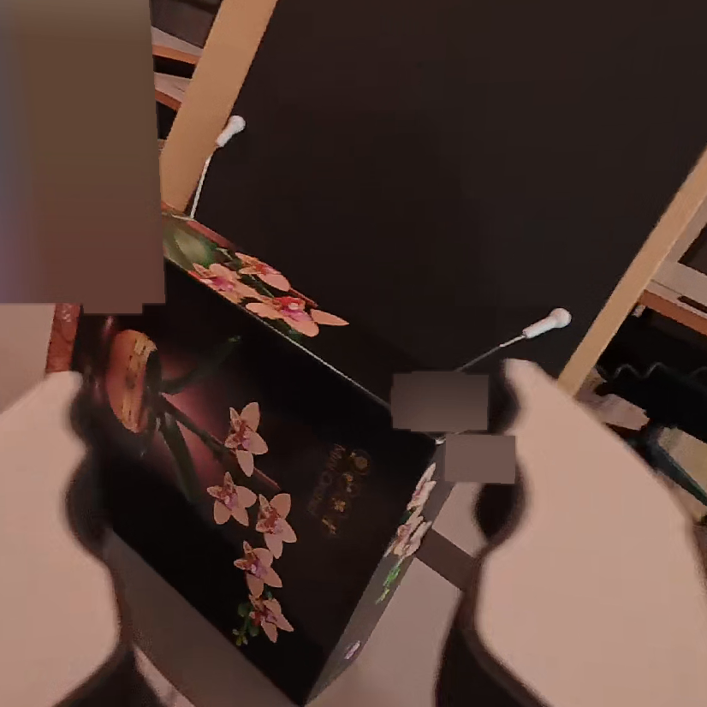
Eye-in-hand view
**Does the camera see the spot at pixel 397,319 from a shorter distance than the spot at pixel 14,628? Yes or no?**
no

**Range to the spot at pixel 702,618? Answer in millimeters.**
about 76 mm

**In three-dimensional space, how far apart are the spot at pixel 14,628 and the spot at pixel 702,618? Answer in millimeters.**
about 75 mm

**how far the spot at pixel 115,560 from the spot at pixel 370,293
Answer in millimeters.**
about 232 mm

**Say the depth of the spot at pixel 456,134. Answer in millimeters.**
about 426 mm

**At what distance from the camera does the spot at pixel 115,560 appear? Answer in millimeters.**
about 413 mm

**Say the depth of the spot at pixel 549,68. Answer in millimeters.**
about 407 mm

